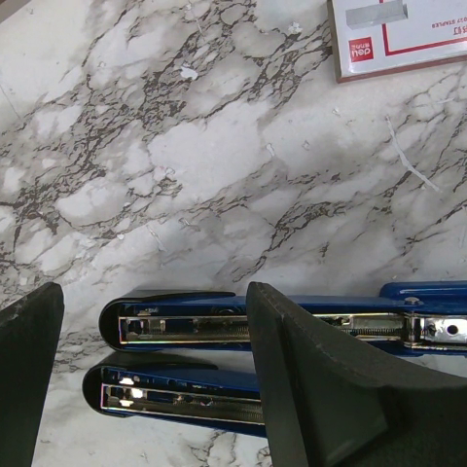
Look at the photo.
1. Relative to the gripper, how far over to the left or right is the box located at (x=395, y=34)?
I'd say 10.6 centimetres to the right.
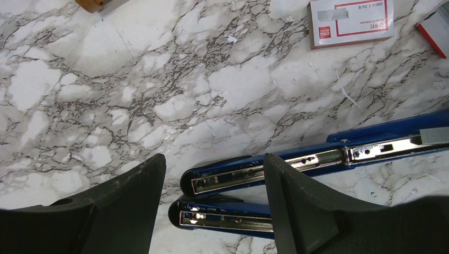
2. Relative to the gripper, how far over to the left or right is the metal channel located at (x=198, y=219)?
I'd say 1.7 centimetres to the left.
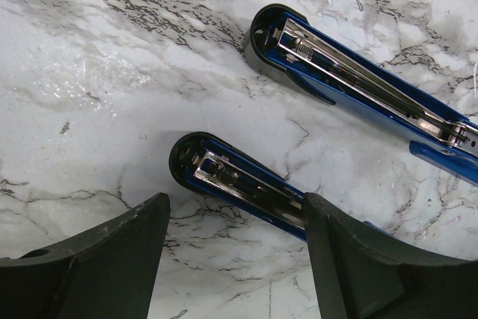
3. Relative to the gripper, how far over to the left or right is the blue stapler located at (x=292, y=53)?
I'd say 2.7 centimetres to the right.
